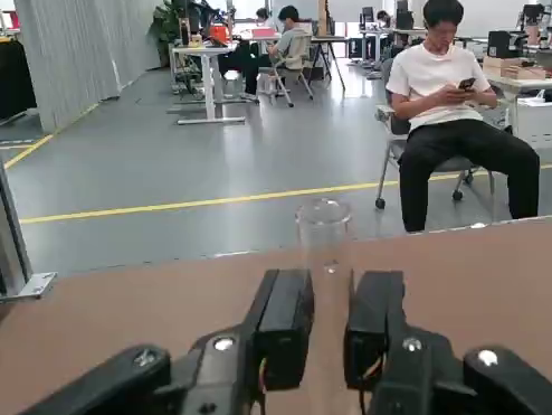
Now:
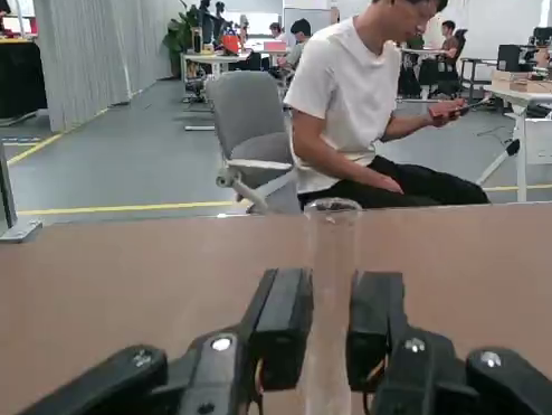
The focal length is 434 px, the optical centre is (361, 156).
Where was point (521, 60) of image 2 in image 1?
[511, 47]
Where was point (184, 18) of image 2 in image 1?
[169, 5]
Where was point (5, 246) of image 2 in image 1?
[24, 302]
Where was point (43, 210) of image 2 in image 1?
[44, 217]
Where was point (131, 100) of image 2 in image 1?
[121, 93]
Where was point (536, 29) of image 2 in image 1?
[526, 6]
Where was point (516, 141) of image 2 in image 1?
[509, 127]
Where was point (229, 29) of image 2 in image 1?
[216, 18]
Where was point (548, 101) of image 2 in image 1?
[539, 87]
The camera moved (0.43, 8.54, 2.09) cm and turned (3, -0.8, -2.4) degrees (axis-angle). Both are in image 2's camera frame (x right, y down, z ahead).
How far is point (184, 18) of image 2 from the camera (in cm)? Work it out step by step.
Match in image 1: (169, 5)
Lens distortion: small
Without the rotation = (169, 5) rotated by (-3, 0.8, 2.4) degrees = (185, 23)
Shift in y = 23 - 18 = 5 px, too small to triangulate
Depth by eye ≈ 620.1 cm
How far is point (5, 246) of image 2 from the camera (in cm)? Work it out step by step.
Match in image 1: (24, 302)
Lens distortion: small
Without the rotation = (24, 302) rotated by (-3, 0.8, 2.4) degrees = (21, 312)
Shift in y = 312 - 246 = 66 px
Pixels from centre = 312 - 156 = 156 px
Depth = (focal length · move down - pixels from centre · move ahead) / shift = (434 · 8.54 - 156 · 2.09) / 66 = (3706.36 - 326.04) / 66 = 3380.32 / 66 = 51.2 cm
